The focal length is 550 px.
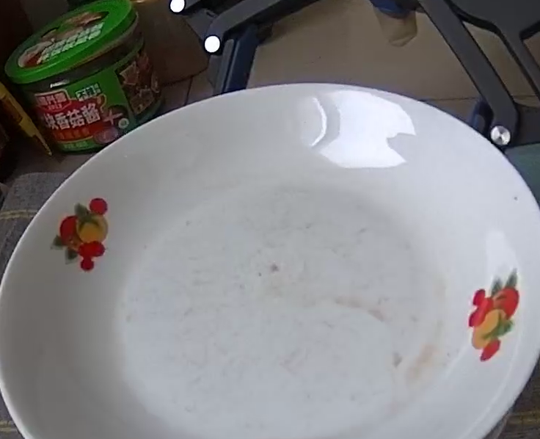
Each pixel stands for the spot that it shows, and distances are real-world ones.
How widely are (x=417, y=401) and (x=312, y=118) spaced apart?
0.403 feet

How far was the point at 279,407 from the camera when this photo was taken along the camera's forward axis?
15.0cm

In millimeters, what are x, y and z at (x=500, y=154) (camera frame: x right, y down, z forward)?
(76, -24, 170)

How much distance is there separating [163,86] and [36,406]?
34.4cm

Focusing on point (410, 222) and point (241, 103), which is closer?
point (410, 222)

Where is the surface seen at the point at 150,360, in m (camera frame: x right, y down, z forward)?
(-0.038, 0.045, 0.168)

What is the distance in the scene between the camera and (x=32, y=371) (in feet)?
0.480

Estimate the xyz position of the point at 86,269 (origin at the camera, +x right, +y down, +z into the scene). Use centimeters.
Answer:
(-6.6, 1.7, 19.1)

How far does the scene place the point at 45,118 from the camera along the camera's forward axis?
36.3 centimetres

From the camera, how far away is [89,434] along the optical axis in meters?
0.134

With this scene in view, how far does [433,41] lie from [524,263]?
1.068 ft

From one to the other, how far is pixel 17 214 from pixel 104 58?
0.388 ft

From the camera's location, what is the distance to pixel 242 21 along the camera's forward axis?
0.224 m

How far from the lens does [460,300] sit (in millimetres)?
163

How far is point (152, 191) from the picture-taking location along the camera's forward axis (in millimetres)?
217

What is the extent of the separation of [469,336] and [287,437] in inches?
2.35

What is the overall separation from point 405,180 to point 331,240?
3.7cm

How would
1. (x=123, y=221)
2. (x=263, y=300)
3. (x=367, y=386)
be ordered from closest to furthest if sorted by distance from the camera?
(x=367, y=386), (x=263, y=300), (x=123, y=221)

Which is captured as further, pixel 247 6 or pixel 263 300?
pixel 247 6

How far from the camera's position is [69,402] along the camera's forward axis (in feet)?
0.472

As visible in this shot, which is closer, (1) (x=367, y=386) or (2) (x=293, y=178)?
(1) (x=367, y=386)

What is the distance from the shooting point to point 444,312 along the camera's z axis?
6.45 inches

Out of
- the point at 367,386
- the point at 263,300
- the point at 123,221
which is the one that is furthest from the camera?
the point at 123,221
